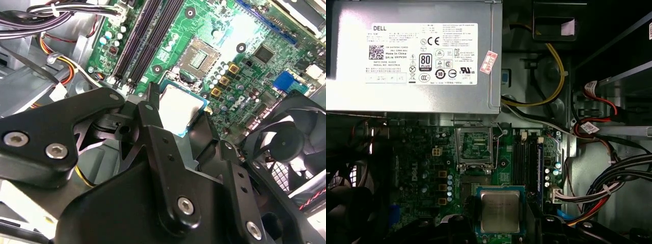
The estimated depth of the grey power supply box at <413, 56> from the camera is 0.14 metres.
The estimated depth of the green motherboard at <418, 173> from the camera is 0.28 metres.
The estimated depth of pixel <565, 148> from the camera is 0.28 metres.
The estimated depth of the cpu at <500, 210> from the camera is 0.15 metres.
